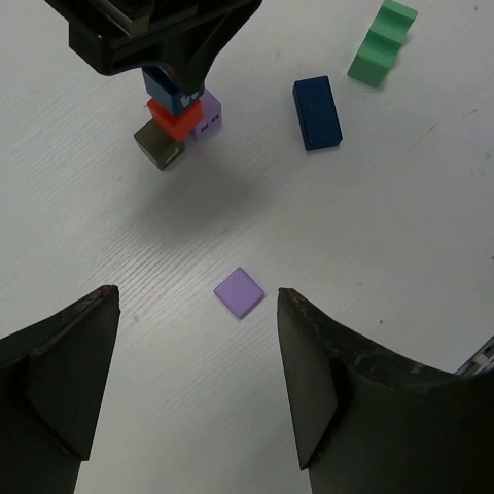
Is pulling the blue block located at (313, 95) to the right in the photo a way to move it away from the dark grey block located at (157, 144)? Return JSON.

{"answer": "yes"}

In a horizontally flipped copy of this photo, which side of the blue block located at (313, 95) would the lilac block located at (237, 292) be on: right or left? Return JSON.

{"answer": "right"}

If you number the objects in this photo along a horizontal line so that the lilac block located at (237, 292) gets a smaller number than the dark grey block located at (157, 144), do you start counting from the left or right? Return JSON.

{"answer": "right"}

